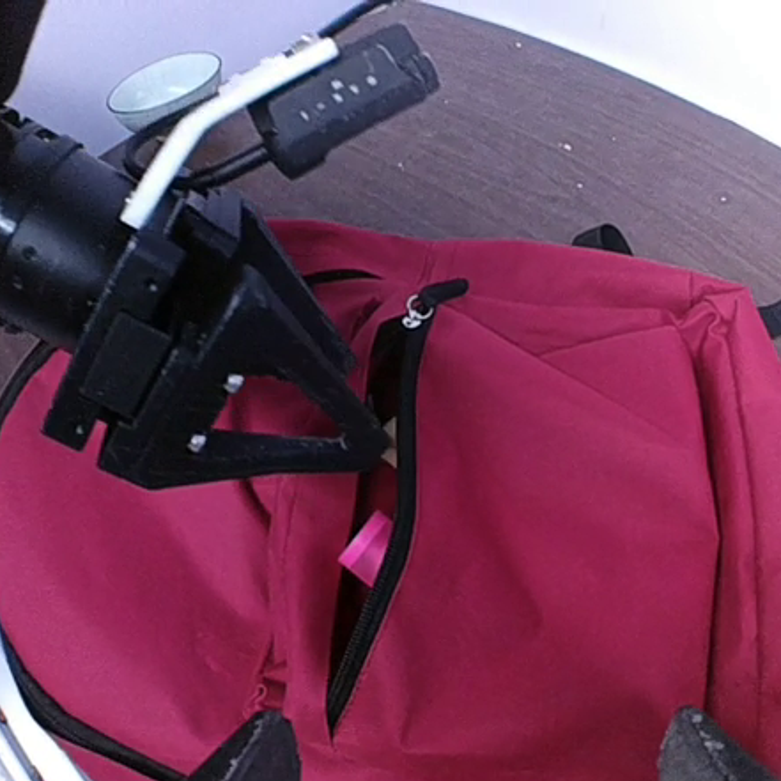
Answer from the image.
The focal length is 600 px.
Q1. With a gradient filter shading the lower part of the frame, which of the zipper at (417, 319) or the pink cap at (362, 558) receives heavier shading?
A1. the pink cap

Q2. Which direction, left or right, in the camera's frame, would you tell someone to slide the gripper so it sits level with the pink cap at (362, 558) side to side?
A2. left

